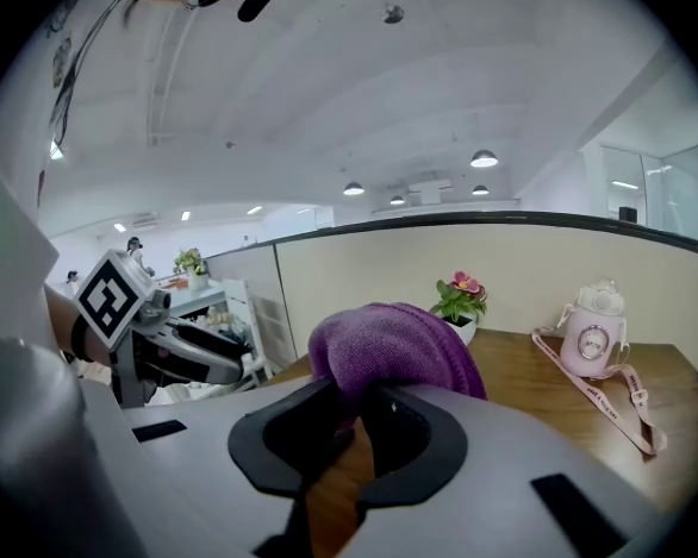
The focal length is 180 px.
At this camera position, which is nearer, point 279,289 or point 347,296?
point 347,296

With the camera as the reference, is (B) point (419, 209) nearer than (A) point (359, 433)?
No

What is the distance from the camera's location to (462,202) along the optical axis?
16.035ft

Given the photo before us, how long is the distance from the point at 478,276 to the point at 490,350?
0.169 metres

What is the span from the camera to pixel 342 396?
8.5 cm

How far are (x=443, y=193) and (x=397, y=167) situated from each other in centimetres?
185.1

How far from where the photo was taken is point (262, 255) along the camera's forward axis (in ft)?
3.089

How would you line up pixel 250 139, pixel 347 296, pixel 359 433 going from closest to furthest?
pixel 359 433
pixel 347 296
pixel 250 139

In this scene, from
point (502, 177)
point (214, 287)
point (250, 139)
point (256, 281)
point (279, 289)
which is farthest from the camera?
point (502, 177)

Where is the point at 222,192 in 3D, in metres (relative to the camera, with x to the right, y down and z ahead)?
(-3.001, -2.081, 3.523)

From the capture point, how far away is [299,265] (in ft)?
2.466

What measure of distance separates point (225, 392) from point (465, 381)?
3.281 ft

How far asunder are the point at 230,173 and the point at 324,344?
480.8 cm

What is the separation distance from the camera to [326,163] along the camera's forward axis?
14.303 feet

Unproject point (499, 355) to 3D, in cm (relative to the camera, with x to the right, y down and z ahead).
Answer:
(30.4, 15.2, 27.8)

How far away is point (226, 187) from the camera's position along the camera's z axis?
11.519 feet

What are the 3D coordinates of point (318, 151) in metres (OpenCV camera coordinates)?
(-0.746, -3.118, 3.846)

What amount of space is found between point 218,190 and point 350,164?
11.271ft

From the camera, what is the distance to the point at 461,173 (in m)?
4.398

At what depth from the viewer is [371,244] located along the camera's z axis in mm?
523

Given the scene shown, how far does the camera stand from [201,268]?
1371mm

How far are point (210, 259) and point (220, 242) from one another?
11.374 ft
